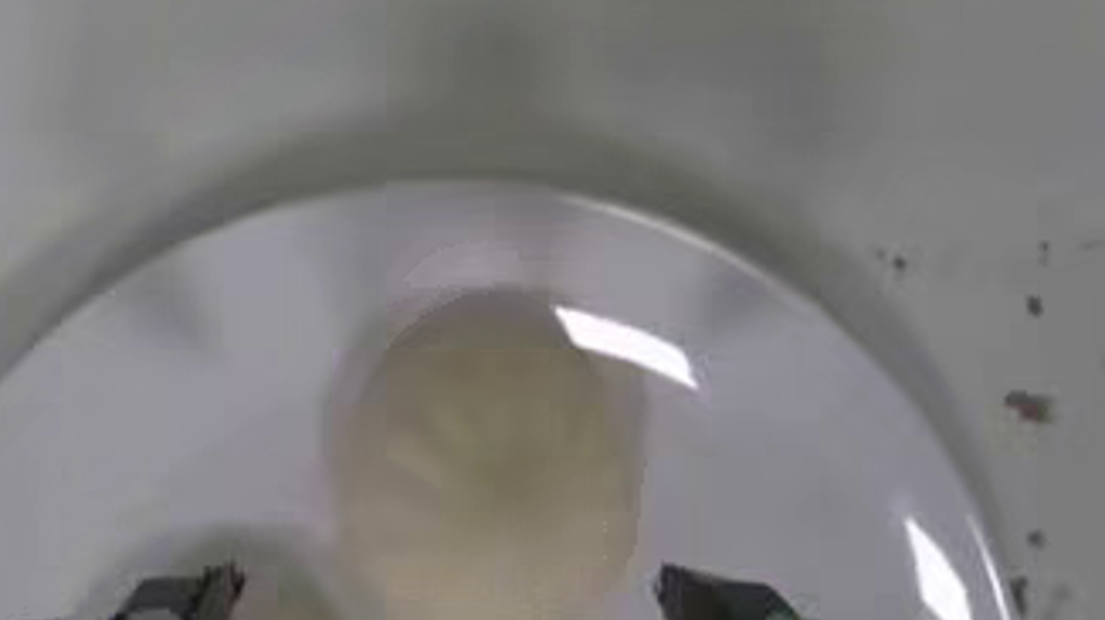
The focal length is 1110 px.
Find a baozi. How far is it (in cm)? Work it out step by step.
Position in the image: (486, 465)
Edges: (333, 469), (642, 469)
Apparent size = 642 - 333 = 309 px
Physical size ≈ 8.3 cm
Depth = focal length × physical size / apparent size = 1110 × 8.3 / 309 = 29.8 cm
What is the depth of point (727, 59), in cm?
30.9
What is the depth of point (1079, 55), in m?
0.321
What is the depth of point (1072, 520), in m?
0.324
